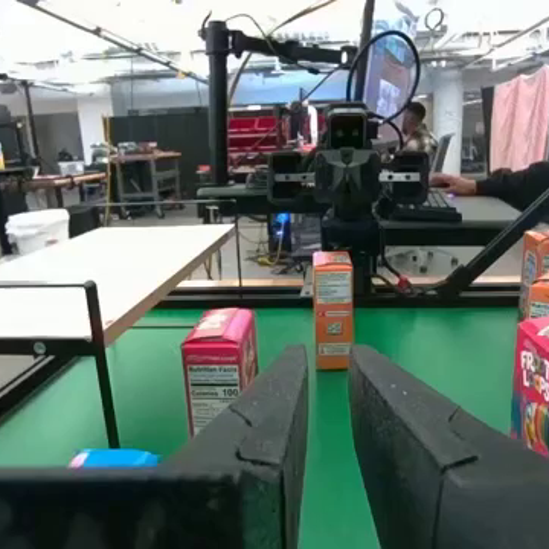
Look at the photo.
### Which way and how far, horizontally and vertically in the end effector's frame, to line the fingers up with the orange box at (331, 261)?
right: 4.1 centimeters, down: 11.0 centimeters

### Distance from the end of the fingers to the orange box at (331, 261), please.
43.3 centimeters

